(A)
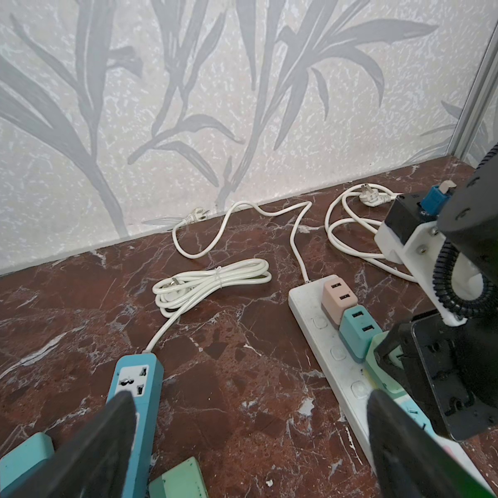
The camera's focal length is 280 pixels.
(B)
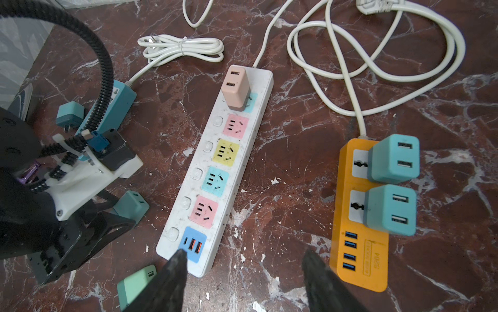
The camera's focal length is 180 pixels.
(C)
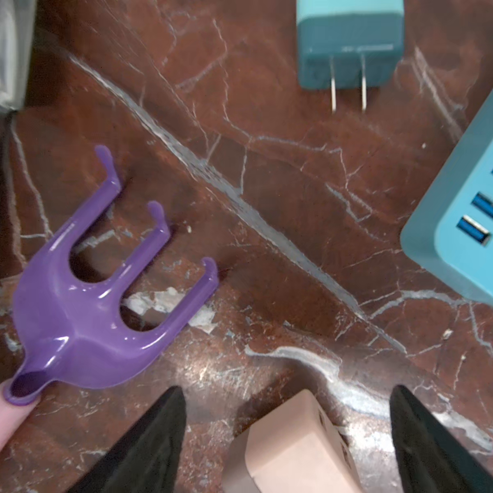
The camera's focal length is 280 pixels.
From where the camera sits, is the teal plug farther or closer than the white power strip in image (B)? Closer
